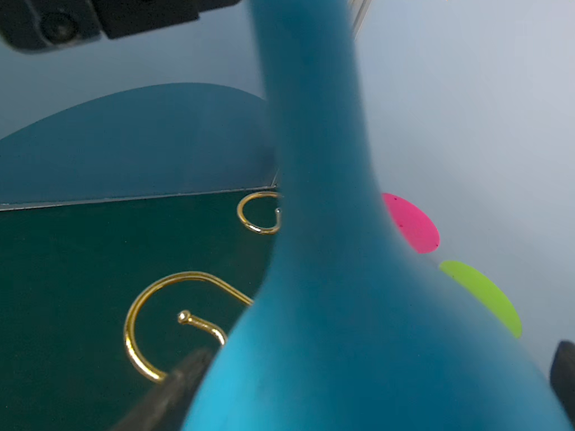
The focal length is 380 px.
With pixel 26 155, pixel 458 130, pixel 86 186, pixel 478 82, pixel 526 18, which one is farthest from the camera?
pixel 86 186

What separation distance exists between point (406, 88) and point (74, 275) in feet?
1.88

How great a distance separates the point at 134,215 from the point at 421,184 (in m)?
0.49

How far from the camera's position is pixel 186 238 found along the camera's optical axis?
0.72 meters

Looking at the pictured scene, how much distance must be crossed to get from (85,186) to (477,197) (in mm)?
644

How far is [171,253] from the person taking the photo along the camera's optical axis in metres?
0.69

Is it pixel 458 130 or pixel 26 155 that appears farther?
pixel 26 155

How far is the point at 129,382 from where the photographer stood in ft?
1.74

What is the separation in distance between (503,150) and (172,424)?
0.57 meters

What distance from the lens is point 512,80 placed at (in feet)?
1.60

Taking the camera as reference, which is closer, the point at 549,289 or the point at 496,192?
the point at 549,289

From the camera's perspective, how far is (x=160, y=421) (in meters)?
0.09

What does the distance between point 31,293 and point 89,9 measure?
0.56m

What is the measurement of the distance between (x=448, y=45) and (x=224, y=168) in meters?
0.51

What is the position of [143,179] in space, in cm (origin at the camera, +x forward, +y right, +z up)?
(76.7, -24.8, 6.9)

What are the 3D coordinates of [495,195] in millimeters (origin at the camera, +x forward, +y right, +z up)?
(536, 324, 26)

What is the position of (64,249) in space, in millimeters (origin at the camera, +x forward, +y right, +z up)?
(636, -300, -36)

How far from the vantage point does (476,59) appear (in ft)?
1.74

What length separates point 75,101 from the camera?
649mm

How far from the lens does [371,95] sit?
721 mm

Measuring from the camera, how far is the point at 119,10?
105 mm

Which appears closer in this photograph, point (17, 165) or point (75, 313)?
point (75, 313)

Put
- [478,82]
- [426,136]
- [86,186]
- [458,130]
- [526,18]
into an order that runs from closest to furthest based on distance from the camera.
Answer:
[526,18] → [478,82] → [458,130] → [426,136] → [86,186]
